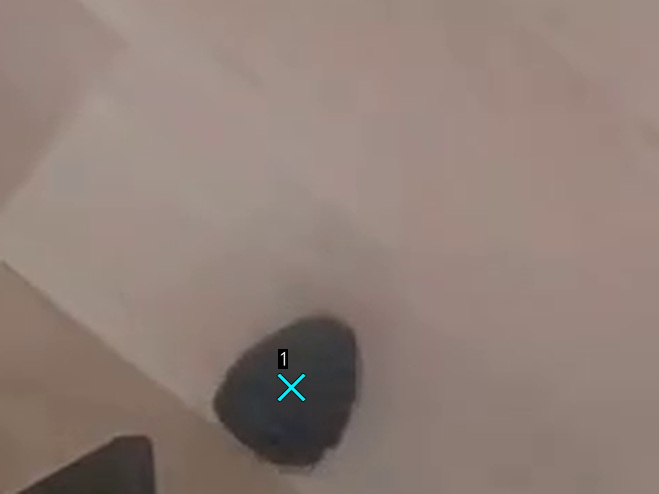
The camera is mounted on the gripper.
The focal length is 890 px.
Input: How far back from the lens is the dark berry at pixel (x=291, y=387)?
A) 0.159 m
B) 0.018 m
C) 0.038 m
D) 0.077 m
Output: A
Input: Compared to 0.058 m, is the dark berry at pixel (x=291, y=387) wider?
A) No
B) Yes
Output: A
